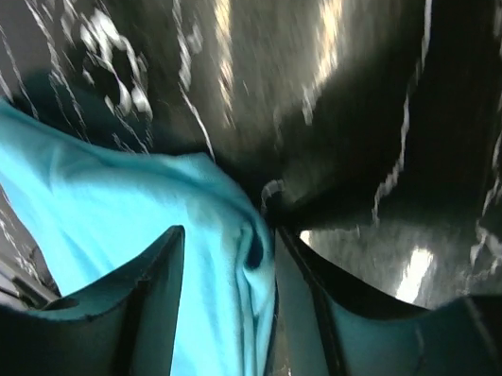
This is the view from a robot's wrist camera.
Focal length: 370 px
The approach depth from the fingertips to the blue cloth at (93, 205) is about 0.03 meters.
Lining my fingers up with the blue cloth at (93, 205) takes a sideways move of 0.07 meters to the left.
